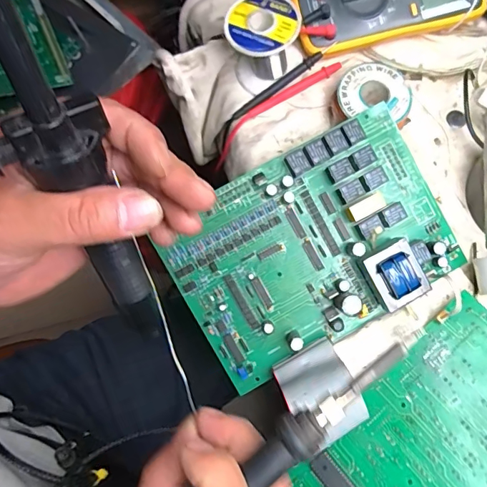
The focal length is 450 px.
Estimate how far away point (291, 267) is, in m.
0.35
